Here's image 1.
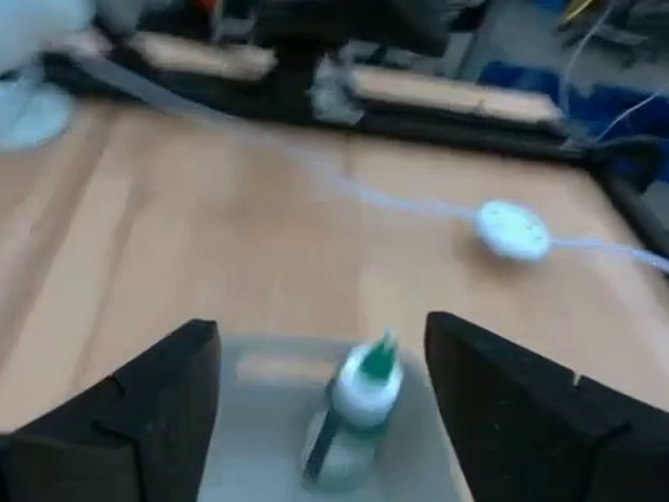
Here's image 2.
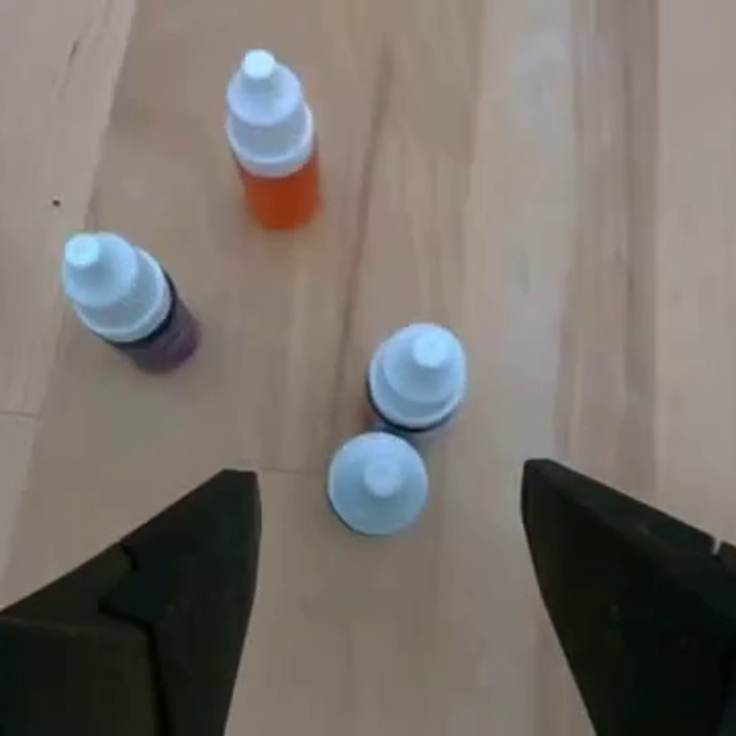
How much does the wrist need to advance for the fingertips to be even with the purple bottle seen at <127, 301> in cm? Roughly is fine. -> ~2 cm
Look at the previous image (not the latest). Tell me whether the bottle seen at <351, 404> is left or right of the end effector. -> right
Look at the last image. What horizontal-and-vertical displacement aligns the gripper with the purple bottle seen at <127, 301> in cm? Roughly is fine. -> left 5 cm, up 3 cm
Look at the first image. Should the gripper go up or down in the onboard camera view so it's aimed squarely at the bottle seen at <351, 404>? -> down
